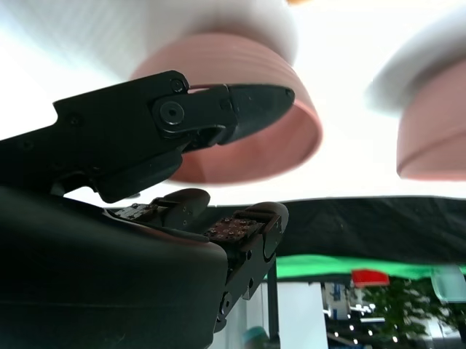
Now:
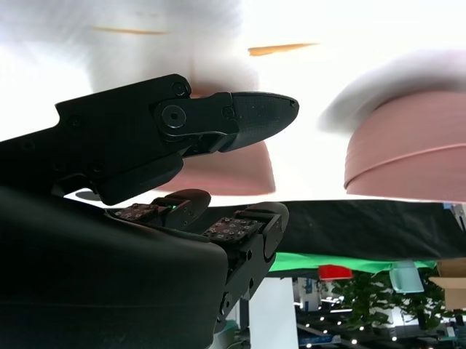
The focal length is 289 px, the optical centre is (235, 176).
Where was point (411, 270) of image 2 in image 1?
[456, 276]
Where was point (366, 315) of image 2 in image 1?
[400, 325]
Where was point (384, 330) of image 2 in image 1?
[420, 342]
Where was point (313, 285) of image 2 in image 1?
[341, 292]
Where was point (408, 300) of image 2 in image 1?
[448, 310]
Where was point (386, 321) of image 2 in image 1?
[423, 332]
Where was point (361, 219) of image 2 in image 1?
[398, 219]
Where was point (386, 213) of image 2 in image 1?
[426, 213]
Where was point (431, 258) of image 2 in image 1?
out of view
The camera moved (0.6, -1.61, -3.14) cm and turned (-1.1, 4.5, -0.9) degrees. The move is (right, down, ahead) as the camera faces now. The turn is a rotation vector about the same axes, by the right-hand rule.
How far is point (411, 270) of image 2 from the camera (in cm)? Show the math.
In image 1: (456, 276)
Lens distortion: small
Without the rotation = (456, 276) rotated by (1.1, -4.5, 0.9) degrees = (419, 268)
Parallax in x = 419 - 411 = 8 px, too small to triangulate
Depth ≈ 82.5 cm
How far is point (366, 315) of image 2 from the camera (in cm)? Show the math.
In image 1: (400, 325)
Lens distortion: small
Without the rotation = (400, 325) rotated by (1.1, -4.5, 0.9) degrees = (368, 315)
Parallax in x = 368 - 366 = 2 px, too small to triangulate
Depth ≈ 273.0 cm
